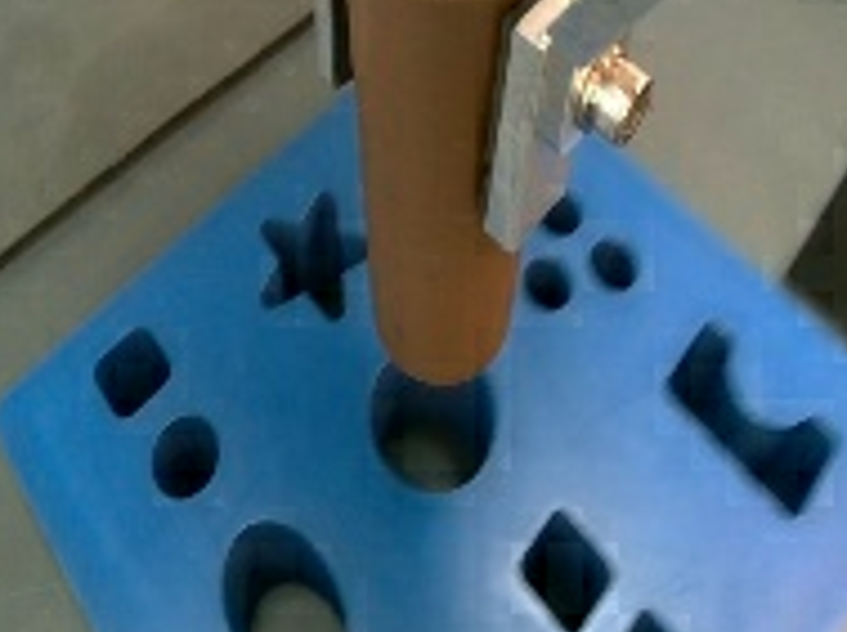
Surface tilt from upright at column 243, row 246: 89 degrees
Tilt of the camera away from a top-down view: 31 degrees
